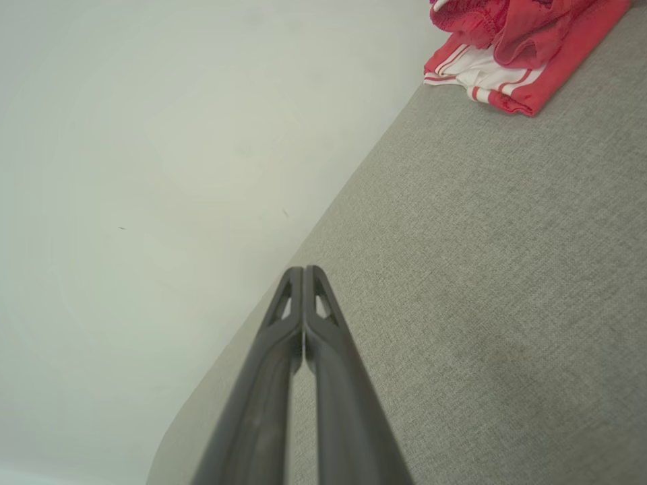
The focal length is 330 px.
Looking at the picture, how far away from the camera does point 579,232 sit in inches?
6.45

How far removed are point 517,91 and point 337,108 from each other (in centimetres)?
38.2

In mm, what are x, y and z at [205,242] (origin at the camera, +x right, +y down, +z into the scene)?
(-232, 0, 639)

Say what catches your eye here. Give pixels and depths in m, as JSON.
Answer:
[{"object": "garment", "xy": [511, 46], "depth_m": 0.217}]

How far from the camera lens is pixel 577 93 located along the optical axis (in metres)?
0.209

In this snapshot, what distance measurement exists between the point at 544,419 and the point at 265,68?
56.8 centimetres

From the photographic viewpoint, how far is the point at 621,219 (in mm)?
151

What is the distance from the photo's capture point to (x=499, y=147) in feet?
0.796

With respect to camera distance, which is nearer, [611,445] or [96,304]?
[611,445]

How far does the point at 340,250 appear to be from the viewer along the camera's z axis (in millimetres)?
385

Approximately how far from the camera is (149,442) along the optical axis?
840 mm

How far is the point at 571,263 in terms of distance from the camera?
15.9cm

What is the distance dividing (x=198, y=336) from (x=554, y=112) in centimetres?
72.9

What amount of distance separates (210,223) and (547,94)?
1.792 ft

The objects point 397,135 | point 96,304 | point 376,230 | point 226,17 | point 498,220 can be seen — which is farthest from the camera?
point 96,304

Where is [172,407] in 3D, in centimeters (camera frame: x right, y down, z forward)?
(-38.7, 42.2, 79.9)

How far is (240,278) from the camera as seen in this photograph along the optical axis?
2.229 ft

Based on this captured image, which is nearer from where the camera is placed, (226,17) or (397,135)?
(397,135)
